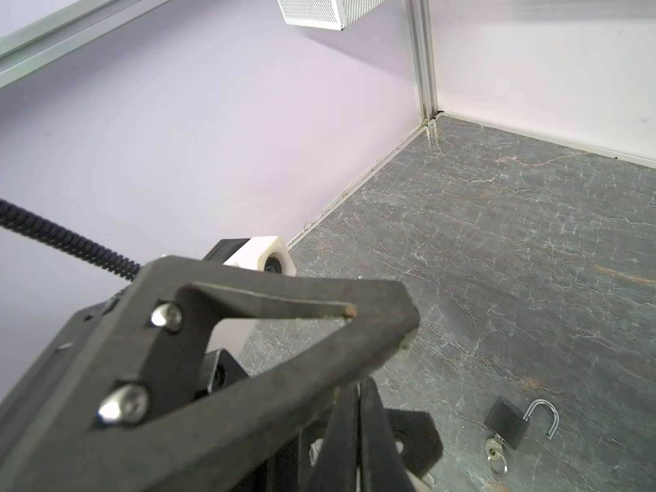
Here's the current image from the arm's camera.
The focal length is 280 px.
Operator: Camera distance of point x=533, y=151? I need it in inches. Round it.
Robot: 18 in
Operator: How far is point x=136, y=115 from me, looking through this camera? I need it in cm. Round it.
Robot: 40 cm
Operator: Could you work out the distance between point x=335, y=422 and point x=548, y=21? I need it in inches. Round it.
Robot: 23 in
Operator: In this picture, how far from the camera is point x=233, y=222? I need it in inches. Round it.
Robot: 21 in
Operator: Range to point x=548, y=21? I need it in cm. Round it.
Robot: 38 cm
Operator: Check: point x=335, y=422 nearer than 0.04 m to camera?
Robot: No
